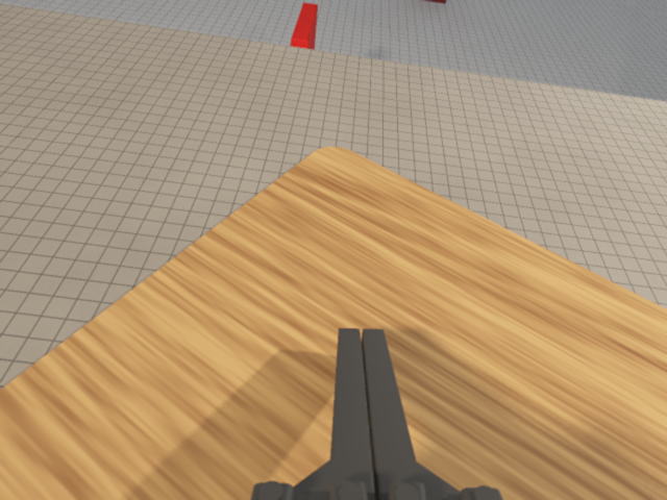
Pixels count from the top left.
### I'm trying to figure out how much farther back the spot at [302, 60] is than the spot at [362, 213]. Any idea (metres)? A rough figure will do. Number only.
0.09

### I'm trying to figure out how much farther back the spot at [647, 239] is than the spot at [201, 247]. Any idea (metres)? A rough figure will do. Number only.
0.03

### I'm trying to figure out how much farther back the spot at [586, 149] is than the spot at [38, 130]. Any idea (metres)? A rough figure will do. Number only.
0.04

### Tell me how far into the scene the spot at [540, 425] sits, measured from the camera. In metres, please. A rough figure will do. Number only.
0.14

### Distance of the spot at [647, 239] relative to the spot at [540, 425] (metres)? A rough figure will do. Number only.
0.12

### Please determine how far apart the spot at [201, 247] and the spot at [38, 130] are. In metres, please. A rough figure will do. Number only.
0.11

